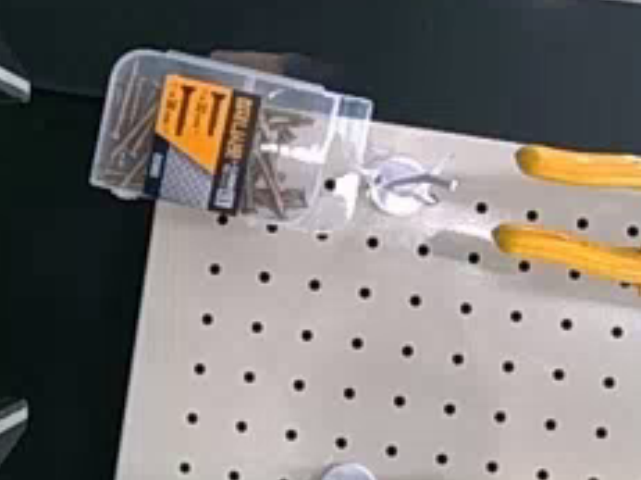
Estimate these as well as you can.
**What depth would a depth sensor at the camera report for the point at <79, 473>?**
About 0.352 metres

**depth of the point at <442, 317>**
About 0.348 metres

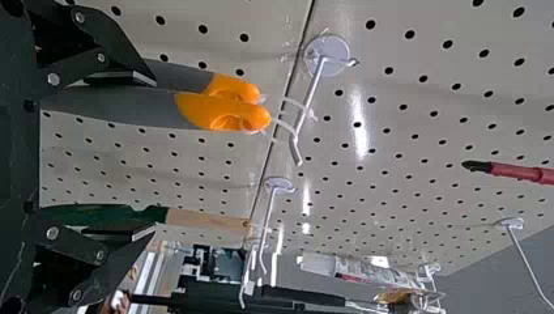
**What depth would a depth sensor at the camera report for the point at <515, 232>?**
About 0.398 metres

**depth of the point at <228, 17>**
About 0.191 metres

